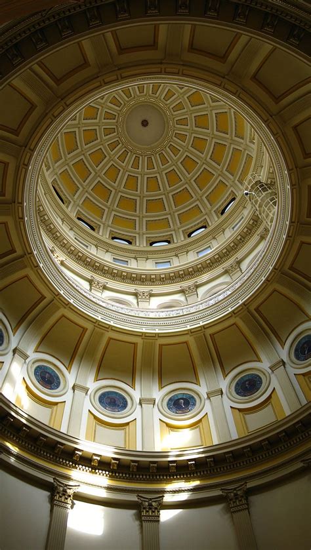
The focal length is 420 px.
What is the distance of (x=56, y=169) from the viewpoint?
2759 cm

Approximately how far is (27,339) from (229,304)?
9.24 m

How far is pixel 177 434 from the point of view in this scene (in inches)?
688

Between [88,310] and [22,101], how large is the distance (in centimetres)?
915

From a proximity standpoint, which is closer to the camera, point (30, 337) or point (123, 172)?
point (30, 337)

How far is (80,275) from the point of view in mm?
23359

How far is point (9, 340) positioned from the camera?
17.0m

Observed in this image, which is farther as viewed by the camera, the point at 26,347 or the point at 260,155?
the point at 260,155

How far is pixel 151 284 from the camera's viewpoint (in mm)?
25047

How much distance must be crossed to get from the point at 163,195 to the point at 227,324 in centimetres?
1518

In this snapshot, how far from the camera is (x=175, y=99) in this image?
98.6 ft

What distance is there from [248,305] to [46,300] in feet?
29.9

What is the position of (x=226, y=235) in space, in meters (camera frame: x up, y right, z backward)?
(2.51, 4.50, -26.48)

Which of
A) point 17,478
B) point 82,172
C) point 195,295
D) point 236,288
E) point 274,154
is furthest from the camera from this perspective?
point 82,172

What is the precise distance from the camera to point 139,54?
14.6 metres

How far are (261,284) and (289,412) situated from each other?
18.0 feet

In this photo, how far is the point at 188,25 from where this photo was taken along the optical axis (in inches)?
538

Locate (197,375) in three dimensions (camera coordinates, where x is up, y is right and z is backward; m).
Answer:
(-4.68, 1.97, -19.36)

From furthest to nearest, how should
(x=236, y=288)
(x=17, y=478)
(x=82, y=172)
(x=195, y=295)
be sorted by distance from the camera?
1. (x=82, y=172)
2. (x=195, y=295)
3. (x=236, y=288)
4. (x=17, y=478)

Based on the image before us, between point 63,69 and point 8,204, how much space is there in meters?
5.40

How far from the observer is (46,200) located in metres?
24.0

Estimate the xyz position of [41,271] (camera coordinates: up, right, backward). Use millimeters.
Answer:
(141, -4895, -17859)
